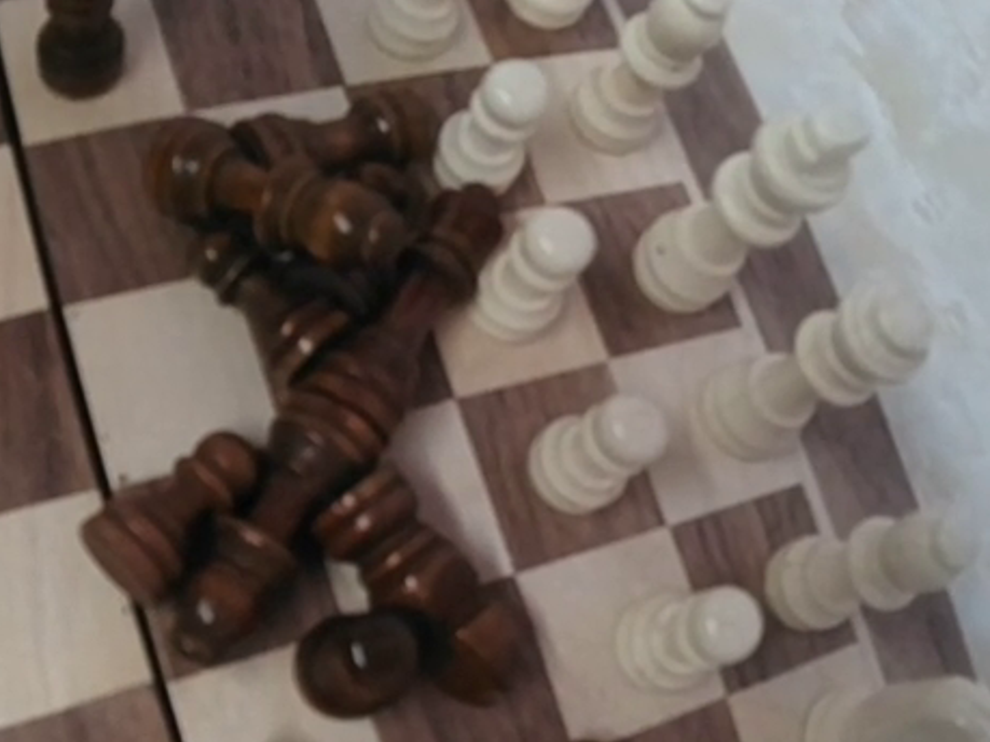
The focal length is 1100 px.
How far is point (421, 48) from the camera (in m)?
0.193
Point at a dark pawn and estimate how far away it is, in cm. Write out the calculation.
Location: (83, 37)
Edge pixels: (39, 36), (124, 36)
Apparent size = 124 - 39 = 85 px
Real size ≈ 1.4 cm
Distance from the camera = focal length * real size / apparent size = 1100 * 1.4 / 85 = 18.1 cm
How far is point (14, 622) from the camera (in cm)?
15.9
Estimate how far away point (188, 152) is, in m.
0.163
